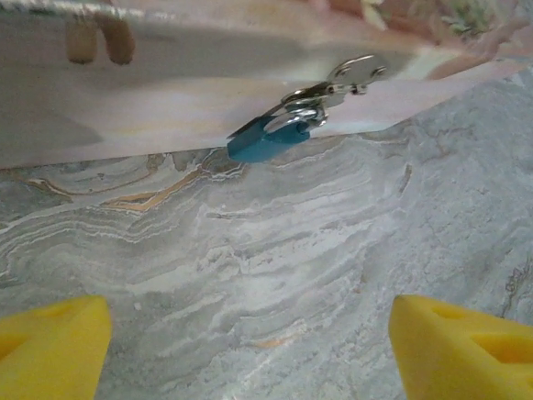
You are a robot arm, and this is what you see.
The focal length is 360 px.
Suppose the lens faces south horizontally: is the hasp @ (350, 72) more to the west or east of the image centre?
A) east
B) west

B

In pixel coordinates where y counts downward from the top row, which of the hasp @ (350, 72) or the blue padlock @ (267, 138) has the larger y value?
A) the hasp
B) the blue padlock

B

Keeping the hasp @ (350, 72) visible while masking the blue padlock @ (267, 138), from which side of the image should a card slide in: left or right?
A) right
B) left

B

